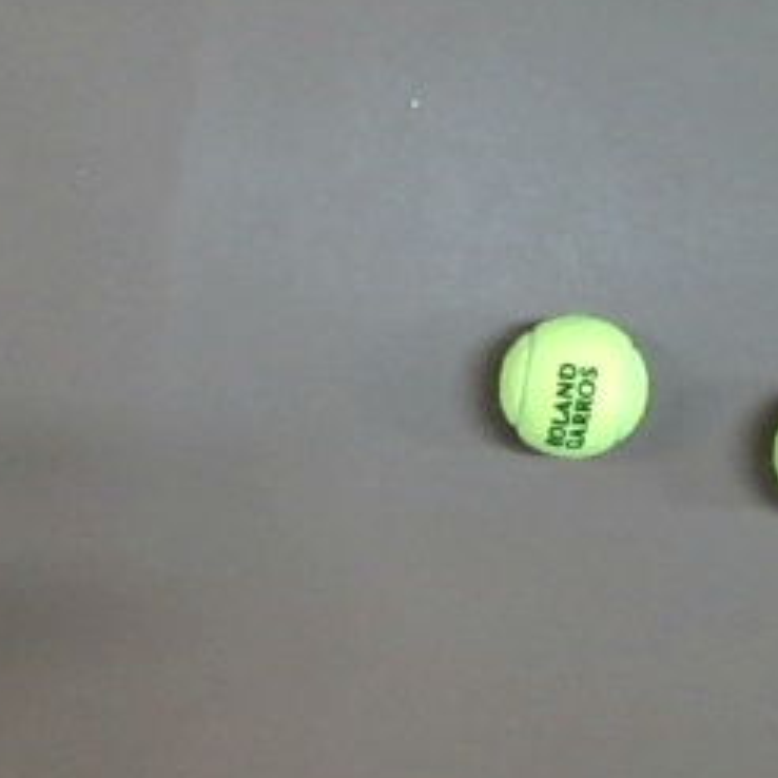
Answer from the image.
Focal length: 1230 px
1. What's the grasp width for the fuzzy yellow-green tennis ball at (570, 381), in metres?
From the image, the width of the fuzzy yellow-green tennis ball at (570, 381) is estimated at 0.066 metres.
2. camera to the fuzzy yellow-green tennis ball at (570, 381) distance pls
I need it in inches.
The depth of the fuzzy yellow-green tennis ball at (570, 381) is 22.3 inches.
